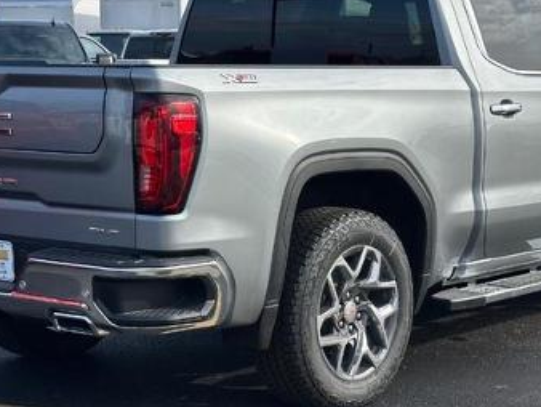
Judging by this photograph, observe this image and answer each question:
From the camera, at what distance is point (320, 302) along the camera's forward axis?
17.2ft

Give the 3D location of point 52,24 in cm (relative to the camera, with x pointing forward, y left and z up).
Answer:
(1700, 300, 245)

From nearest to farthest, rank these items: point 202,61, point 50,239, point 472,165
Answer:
point 50,239
point 472,165
point 202,61

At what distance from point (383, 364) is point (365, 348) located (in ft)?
0.42

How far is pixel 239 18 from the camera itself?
22.1ft

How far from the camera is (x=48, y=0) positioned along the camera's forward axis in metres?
37.2

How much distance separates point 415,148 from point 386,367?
98cm

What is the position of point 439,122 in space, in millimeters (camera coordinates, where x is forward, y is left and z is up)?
(5618, -771, 369)

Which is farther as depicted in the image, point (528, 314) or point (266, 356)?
point (528, 314)

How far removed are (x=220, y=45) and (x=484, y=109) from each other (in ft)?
5.54

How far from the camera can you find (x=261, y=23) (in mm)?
6613

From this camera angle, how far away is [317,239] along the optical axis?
5.11 m

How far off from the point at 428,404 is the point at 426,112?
1.31 metres

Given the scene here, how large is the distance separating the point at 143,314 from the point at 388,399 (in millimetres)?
1490

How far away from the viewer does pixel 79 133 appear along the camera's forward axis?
4.71m

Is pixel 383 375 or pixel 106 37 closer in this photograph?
pixel 383 375

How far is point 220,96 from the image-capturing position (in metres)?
4.70

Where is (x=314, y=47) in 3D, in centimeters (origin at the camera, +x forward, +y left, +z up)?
(641, -23, 81)

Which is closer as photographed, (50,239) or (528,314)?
(50,239)

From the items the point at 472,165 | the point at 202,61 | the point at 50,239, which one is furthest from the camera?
the point at 202,61

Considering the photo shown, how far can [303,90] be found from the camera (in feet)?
16.6

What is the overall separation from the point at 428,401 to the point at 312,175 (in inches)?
50.0

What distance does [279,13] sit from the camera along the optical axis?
21.4ft
